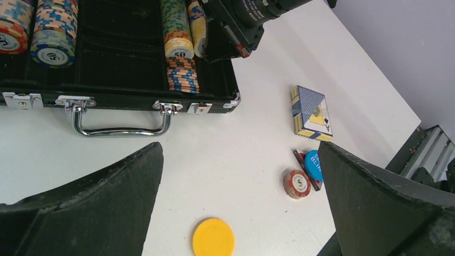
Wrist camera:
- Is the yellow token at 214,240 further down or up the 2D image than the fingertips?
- Down.
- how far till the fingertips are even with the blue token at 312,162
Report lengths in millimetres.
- 123 mm.
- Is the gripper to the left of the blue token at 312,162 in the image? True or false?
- True.
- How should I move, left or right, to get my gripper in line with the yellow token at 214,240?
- Left.
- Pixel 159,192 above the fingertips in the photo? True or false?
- False.
